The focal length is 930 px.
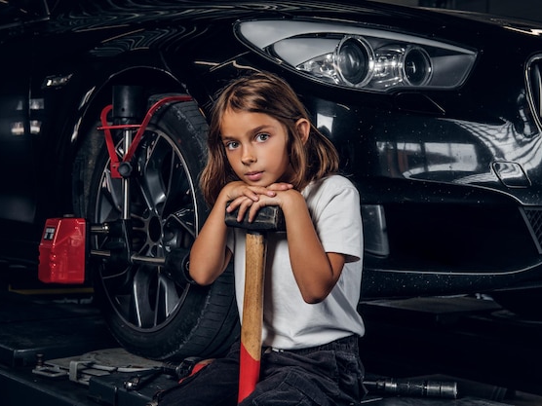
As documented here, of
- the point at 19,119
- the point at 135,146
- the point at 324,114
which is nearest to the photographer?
the point at 324,114

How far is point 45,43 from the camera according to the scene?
3.13 meters

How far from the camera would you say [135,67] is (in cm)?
255

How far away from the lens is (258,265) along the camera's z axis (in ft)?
5.77

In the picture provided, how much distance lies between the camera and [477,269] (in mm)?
2306

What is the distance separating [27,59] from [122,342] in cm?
112

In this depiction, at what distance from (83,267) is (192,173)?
51cm

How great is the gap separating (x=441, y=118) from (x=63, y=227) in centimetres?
113

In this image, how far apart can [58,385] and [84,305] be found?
1.39 m

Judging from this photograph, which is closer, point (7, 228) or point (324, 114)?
point (324, 114)

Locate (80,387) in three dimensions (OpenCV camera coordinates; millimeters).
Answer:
(-486, 472, 2370)

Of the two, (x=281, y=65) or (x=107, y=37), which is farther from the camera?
(x=107, y=37)

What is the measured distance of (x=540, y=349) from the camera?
2.93m

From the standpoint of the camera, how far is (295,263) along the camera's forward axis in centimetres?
169

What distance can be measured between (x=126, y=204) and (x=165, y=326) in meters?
0.39

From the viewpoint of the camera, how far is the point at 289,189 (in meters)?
1.73

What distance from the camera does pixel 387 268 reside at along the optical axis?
2223 mm

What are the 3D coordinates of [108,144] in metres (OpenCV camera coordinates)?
(-0.47, -0.17, 2.69)

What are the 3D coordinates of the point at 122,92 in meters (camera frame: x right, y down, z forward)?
(-0.42, -0.31, 2.63)

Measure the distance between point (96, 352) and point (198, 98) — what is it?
33.5 inches

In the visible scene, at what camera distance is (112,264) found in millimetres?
2647

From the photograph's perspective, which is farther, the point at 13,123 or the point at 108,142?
the point at 13,123

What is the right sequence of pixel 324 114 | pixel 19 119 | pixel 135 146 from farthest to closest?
pixel 19 119, pixel 135 146, pixel 324 114
